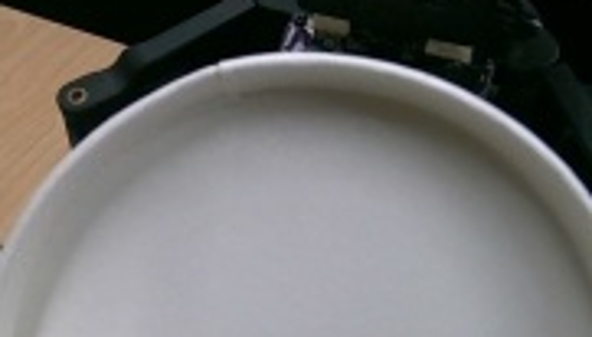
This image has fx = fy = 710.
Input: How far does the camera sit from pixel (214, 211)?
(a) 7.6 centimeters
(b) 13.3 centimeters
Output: a
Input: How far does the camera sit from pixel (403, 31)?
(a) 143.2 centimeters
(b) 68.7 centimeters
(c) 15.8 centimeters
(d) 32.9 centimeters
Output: c
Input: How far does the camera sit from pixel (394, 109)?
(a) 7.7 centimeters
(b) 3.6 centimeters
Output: a
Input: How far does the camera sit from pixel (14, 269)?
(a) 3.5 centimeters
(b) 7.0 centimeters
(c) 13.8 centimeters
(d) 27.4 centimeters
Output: b
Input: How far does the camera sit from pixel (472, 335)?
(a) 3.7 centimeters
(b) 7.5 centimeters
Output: b
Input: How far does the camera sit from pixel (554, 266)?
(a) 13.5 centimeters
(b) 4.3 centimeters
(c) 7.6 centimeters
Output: c
